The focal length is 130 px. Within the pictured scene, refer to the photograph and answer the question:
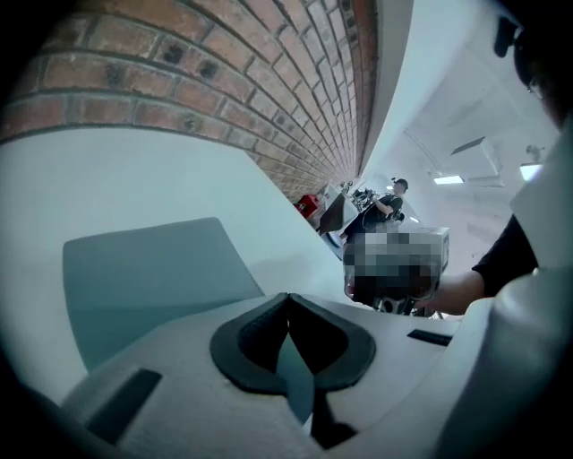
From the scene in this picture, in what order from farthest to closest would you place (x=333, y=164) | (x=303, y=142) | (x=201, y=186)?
(x=333, y=164), (x=303, y=142), (x=201, y=186)

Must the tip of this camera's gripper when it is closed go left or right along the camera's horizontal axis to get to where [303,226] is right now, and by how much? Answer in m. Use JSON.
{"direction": "right", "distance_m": 0.034}

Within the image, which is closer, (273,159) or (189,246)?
(189,246)

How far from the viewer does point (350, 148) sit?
1.195 meters

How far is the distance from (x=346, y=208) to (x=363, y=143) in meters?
0.828

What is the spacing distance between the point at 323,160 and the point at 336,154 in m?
0.188

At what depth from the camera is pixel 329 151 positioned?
93.5 cm

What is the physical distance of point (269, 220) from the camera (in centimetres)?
24.8

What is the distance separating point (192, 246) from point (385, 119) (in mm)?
1212

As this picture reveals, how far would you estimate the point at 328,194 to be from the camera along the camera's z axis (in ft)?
5.648

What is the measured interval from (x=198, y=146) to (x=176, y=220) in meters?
0.225

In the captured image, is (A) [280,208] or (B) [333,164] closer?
(A) [280,208]

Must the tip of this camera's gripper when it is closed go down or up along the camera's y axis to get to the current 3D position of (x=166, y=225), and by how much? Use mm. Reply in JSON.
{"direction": "up", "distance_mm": 55}

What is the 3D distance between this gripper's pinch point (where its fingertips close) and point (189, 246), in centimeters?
10.7

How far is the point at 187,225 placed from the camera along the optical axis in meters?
0.129

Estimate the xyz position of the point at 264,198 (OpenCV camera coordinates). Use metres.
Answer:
(-0.045, -0.061, 0.289)

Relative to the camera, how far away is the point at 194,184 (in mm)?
181

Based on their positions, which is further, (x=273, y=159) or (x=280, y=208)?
(x=273, y=159)

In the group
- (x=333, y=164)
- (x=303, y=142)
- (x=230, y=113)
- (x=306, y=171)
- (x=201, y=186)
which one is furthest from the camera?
(x=333, y=164)

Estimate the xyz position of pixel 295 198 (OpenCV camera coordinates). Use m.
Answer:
(0.105, -0.282, 1.335)

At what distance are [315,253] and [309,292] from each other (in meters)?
0.103

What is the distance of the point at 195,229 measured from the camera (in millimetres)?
134

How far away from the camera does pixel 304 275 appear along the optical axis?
0.692 ft

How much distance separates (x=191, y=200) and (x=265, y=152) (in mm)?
428

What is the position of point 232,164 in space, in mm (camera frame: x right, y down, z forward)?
(-127, -149, 297)

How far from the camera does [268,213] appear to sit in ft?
0.851

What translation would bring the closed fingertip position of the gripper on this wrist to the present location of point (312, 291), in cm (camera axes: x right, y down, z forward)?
(3.5, 4.8, 8.6)
